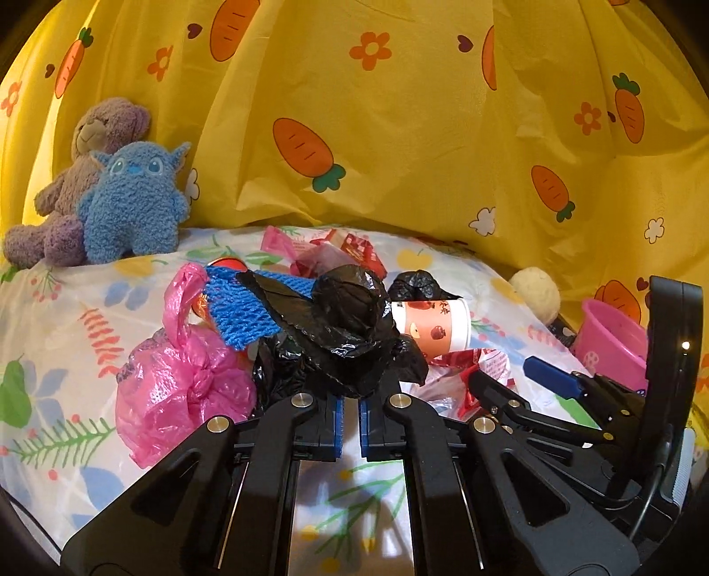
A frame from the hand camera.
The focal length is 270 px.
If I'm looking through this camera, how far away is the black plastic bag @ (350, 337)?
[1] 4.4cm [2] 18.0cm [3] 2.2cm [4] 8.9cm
4
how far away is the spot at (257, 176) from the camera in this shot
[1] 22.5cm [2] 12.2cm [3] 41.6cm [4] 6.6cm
3
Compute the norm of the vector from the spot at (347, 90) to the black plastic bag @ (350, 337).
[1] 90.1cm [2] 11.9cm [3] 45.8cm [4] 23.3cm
3
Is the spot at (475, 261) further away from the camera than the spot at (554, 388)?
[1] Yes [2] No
1
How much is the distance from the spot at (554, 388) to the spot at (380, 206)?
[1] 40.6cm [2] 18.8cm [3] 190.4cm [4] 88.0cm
1
